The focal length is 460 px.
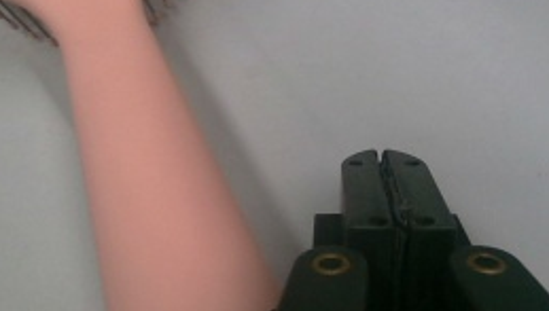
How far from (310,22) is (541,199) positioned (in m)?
0.081

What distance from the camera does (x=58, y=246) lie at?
0.113m

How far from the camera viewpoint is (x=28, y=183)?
0.121 m

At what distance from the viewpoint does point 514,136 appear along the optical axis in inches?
4.56

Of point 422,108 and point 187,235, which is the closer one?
point 187,235

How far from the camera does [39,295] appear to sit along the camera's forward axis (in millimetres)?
109

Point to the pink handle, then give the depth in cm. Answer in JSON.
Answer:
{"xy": [140, 168], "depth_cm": 9.6}

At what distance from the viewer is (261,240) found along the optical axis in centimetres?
11.0

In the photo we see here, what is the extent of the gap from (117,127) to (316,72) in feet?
0.181

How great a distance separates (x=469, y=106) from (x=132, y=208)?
8.8cm

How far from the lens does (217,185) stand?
89 millimetres

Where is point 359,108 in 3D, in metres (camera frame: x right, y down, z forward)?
(0.023, -0.013, 0.123)

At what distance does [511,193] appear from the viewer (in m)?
0.109

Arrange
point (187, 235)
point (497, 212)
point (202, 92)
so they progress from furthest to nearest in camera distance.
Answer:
point (202, 92) > point (497, 212) > point (187, 235)

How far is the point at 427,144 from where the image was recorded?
11.7 cm

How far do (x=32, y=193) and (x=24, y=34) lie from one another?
0.050 m

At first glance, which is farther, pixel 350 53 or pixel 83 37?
pixel 350 53

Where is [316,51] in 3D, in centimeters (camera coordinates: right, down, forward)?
(1.2, -3.0, 13.2)
